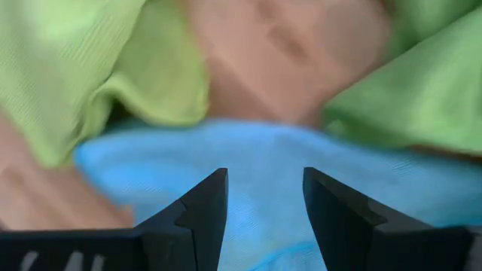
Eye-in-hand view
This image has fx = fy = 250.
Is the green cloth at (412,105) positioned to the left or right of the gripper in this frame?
right
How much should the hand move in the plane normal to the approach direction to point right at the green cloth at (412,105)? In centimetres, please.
right 7.3 and up 2.8
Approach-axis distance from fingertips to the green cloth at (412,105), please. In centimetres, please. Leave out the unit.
2.3
